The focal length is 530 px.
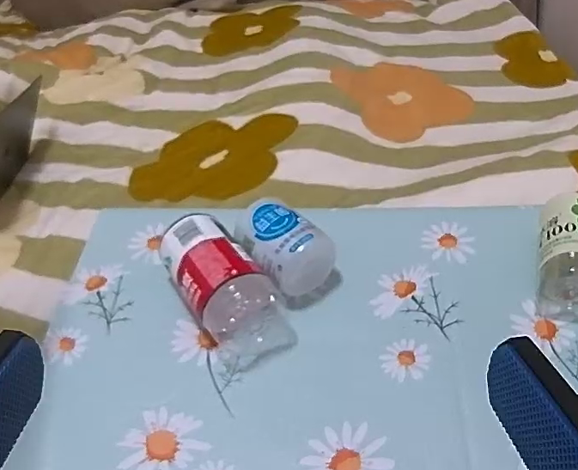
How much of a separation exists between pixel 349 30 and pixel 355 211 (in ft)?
2.82

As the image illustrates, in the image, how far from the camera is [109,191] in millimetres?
885

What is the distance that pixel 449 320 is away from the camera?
0.44 metres

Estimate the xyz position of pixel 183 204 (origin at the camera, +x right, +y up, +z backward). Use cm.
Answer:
(-16.9, 4.7, -83.6)

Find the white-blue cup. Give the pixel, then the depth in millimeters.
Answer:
(294, 245), 432 millimeters

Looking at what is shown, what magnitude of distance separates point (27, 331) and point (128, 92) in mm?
609

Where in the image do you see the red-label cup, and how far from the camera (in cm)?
(225, 283), 40.3 cm

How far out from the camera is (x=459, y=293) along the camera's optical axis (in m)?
0.46

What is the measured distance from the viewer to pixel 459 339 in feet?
1.39

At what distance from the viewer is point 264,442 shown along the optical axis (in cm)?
36.9

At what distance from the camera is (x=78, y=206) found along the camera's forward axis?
859 mm

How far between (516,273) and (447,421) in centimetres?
17.1

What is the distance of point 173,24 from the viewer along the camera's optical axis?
136.7cm

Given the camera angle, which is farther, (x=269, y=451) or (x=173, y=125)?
(x=173, y=125)

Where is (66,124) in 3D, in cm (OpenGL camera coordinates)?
(-47.1, 22.9, -103.7)

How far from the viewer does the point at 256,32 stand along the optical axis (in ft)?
4.20

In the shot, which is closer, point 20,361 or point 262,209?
point 20,361

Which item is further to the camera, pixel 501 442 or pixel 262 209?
pixel 262 209

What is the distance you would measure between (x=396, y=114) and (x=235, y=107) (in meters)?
0.32
